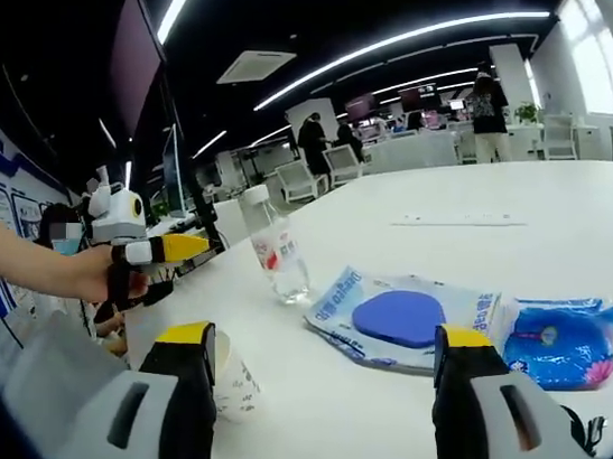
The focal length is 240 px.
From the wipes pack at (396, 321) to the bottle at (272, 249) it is 0.178 m.
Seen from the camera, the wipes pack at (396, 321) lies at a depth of 0.226 m.
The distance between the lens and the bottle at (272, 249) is 0.309 m.
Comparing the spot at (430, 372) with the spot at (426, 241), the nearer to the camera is the spot at (430, 372).
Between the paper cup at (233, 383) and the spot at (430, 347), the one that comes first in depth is the paper cup at (233, 383).
